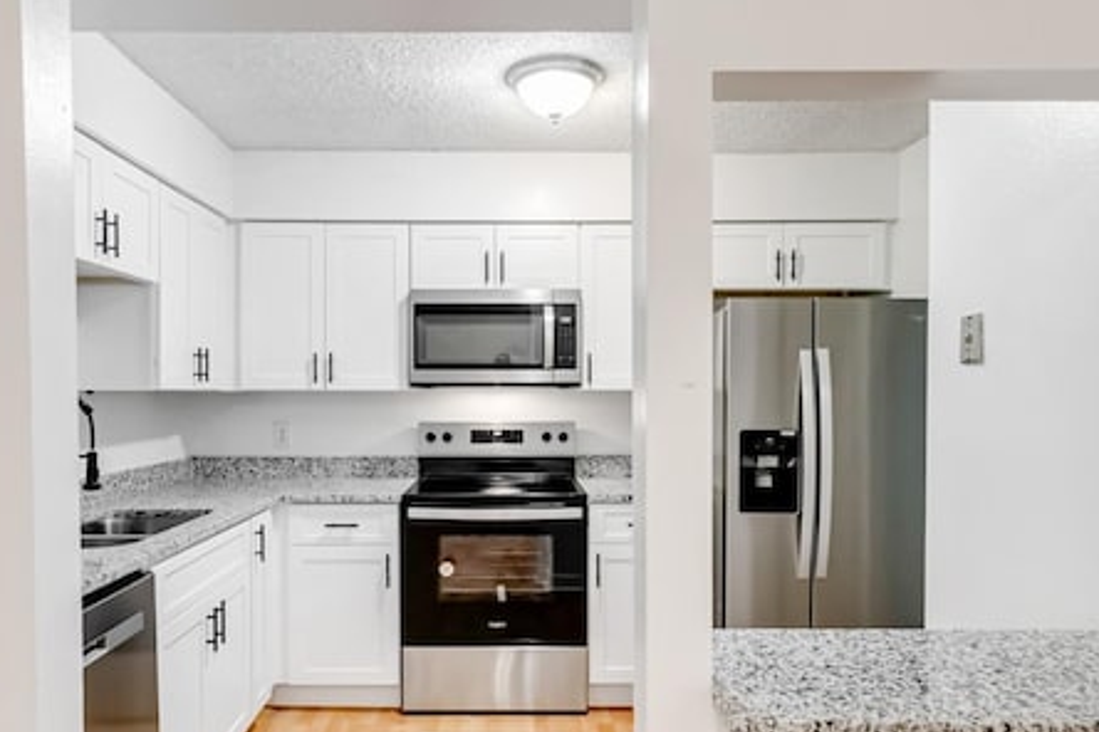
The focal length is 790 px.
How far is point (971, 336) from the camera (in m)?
1.70
